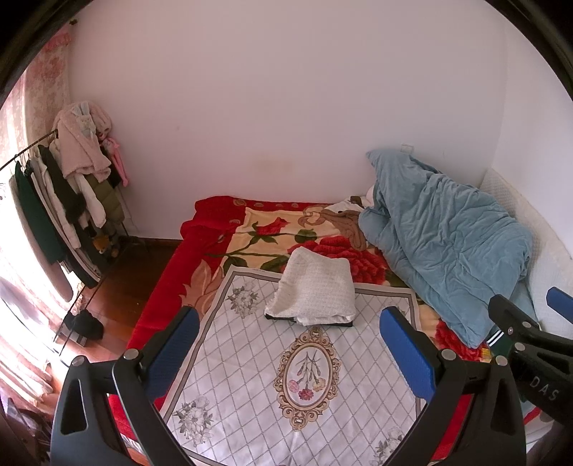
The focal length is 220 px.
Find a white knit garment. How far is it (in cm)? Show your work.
Location: (315, 291)
Edge pixels: (280, 280), (354, 300)
Size in pixels = √((354 − 280)² + (300 − 280)²) = 77 px
Physical size ≈ 29.7 cm
Distance = focal length × physical size ÷ size in pixels = 220 × 29.7 ÷ 77 = 84.9 cm
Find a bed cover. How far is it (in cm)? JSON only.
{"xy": [229, 232], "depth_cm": 126.3}
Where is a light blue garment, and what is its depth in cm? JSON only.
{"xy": [442, 233], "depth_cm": 86.7}
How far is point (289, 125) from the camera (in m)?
1.14
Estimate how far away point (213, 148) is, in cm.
124.0
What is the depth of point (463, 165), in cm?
114.4
